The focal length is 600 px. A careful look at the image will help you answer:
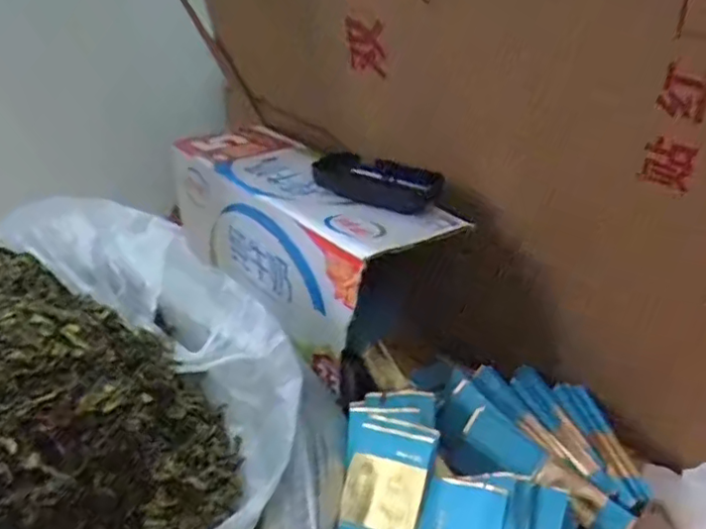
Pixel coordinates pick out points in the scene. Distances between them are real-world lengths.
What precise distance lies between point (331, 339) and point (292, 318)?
0.201 feet

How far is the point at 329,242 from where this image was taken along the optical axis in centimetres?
45.4

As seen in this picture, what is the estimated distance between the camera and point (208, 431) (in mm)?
383

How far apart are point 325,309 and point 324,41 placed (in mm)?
260

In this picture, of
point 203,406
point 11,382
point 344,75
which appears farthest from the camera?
point 344,75

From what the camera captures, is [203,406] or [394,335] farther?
[394,335]

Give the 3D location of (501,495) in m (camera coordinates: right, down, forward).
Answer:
(0.099, 0.155, 0.403)

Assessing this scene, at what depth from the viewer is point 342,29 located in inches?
21.17

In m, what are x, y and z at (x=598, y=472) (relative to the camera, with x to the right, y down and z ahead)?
(0.187, 0.158, 0.459)

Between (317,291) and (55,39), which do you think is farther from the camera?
(55,39)

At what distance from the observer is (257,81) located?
0.717 metres

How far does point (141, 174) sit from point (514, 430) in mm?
676

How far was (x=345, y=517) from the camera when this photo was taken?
1.365 feet

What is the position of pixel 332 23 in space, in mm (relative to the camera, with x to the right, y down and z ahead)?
(-18, -219, 547)

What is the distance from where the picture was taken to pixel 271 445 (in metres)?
0.372

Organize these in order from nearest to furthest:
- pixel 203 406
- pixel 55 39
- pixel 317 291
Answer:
1. pixel 203 406
2. pixel 317 291
3. pixel 55 39

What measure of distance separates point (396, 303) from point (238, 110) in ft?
1.256

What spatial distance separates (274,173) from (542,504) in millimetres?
364

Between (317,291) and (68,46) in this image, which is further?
(68,46)

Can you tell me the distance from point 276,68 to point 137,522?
1.623 feet

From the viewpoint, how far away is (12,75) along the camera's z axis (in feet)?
2.873

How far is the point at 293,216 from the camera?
1.620 feet

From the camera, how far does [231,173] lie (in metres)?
0.586
